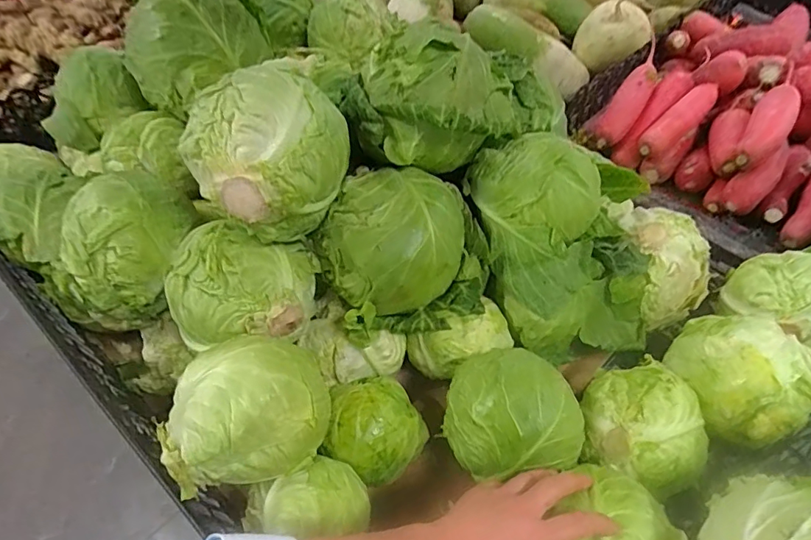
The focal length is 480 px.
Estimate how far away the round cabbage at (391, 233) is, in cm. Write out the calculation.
Endpoints: (314, 242), (465, 242)
True span ≈ 16.6 cm
Apparent span = 465 − 314 = 151 px
Depth = focal length × true span / apparent span = 480 × 16.6 / 151 = 52.8 cm
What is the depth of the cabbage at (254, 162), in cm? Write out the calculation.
Endpoints: (194, 101), (338, 194)
True span ≈ 16.2 cm
Apparent span = √((338 − 194)² + (194 − 101)²) = 171 px
Depth = focal length × true span / apparent span = 480 × 16.2 / 171 = 45.5 cm
